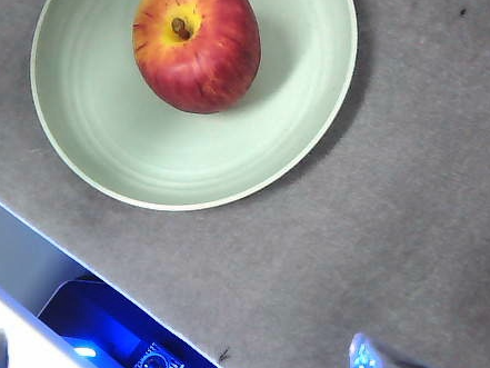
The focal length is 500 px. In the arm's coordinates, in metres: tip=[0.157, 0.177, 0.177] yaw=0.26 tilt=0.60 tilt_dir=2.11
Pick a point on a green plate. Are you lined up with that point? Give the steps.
Green plate: at (156, 156)
Where the gripper would land, going straight down: (233, 351)
Error right in the picture ≈ -0.048 m
Error up in the picture ≈ 0.122 m
Picture right, in the arm's axes = (cos(yaw), sin(yaw)) = (cos(0.26), sin(0.26)) = (0.966, 0.257)
Picture up, in the arm's axes = (-sin(yaw), cos(yaw)) = (-0.257, 0.966)
Move = error right * picture right + error up * picture up = -0.048 * (0.966, 0.257) + 0.122 * (-0.257, 0.966) = (-0.078, 0.106) m
Goal = tip + move = (0.157, 0.177) + (-0.078, 0.106) = (0.079, 0.283) m
Length of the move = sqrt((-0.078)^2 + 0.106^2) = 0.132 m
Lined up (within 0.02 m)? 0.132 >= 0.02, so no
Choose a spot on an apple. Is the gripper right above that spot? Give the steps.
Apple: at (195, 33)
Where the gripper would land, going straight down: (233, 351)
Error right in the picture ≈ -0.012 m
Error up in the picture ≈ 0.157 m
Picture right, in the arm's axes = (cos(yaw), sin(yaw)) = (cos(0.26), sin(0.26)) = (0.966, 0.257)
Picture up, in the arm's axes = (-sin(yaw), cos(yaw)) = (-0.257, 0.966)
Move = error right * picture right + error up * picture up = -0.012 * (0.966, 0.257) + 0.157 * (-0.257, 0.966) = (-0.052, 0.149) m
Goal = tip + move = (0.157, 0.177) + (-0.052, 0.149) = (0.105, 0.326) m
Length of the move = sqrt((-0.052)^2 + 0.149^2) = 0.158 m
Lined up (within 0.02 m)? 0.158 >= 0.02, so no
